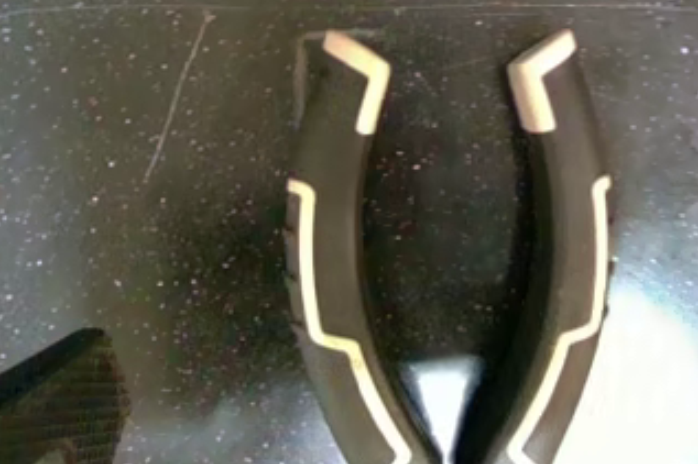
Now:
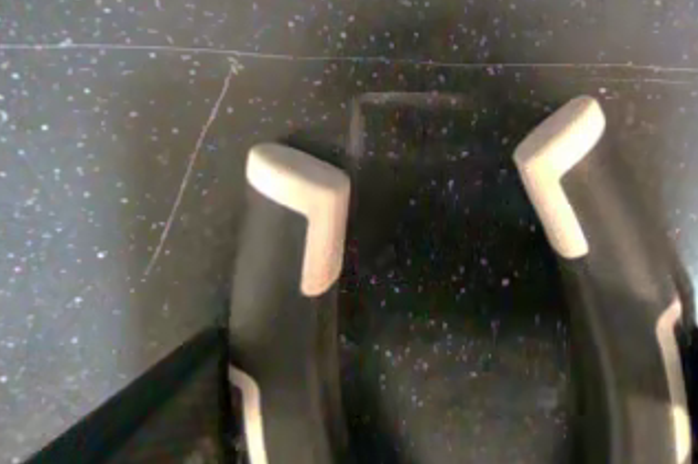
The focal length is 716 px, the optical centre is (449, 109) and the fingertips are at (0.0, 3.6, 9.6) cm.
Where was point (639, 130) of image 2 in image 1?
[508, 50]
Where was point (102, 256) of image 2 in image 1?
[112, 164]
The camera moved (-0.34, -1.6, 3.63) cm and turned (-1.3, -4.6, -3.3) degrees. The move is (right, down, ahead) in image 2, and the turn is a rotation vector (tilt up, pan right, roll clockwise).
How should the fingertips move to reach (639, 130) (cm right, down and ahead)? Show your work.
Match in image 1: (508, 50)
Lens distortion: small
Corrected for the turn = (508, 50) rotated by (1.3, 4.6, 3.3) degrees = (570, 38)
Parallax in y = 38 − 130 = -92 px
Pixels from centre = 38 − 109 = -71 px
Depth = (focal length × move down − pixels from centre × move ahead) ÷ parallax = (716 × (-1.6) − (-71) × 3.63) ÷ (-92) = (-1145.6 − (-257.73)) ÷ (-92) = -887.87 ÷ (-92) = 9.7 cm
Right of the camera = (x − centre x) × depth ÷ focal length = (639 − 449) × 9.7 ÷ 716 = 2.6 cm
Down from the camera = (y − centre y) × depth ÷ focal length = (130 − 109) × 9.7 ÷ 716 = 0.3 cm
From the fingertips = (right, down, depth) − fingertips = (2.6, 0.3, 9.7) − (0.0, 3.6, 9.6) = (2.6, -3.3, 0.1) cm
If I closed now, would that point be between the fingertips? no
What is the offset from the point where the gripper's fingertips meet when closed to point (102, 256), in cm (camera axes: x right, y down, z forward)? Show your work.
Match in image 1: (112, 164)
Lens distortion: small
Corrected for the turn = (112, 164) rotated by (1.3, 4.6, 3.3) degrees = (178, 129)
Parallax in y = 129 − 256 = -127 px
Pixels from centre = 129 − 109 = 20 px
Depth = (focal length × move down − pixels from centre × move ahead) ÷ parallax = (716 × (-1.6) − 20 × 3.63) ÷ (-127) = (-1145.6 − 72.6) ÷ (-127) = -1218.2 ÷ (-127) = 9.6 cm
Right of the camera = (x − centre x) × depth ÷ focal length = (102 − 449) × 9.6 ÷ 716 = -4.7 cm
Down from the camera = (y − centre y) × depth ÷ focal length = (256 − 109) × 9.6 ÷ 716 = 2.0 cm
From the fingertips = (right, down, depth) − fingertips = (-4.7, 2.0, 9.6) − (0.0, 3.6, 9.6) = (-4.7, -1.6, 0.0) cm
If I closed now, would that point be between the fingertips? maybe
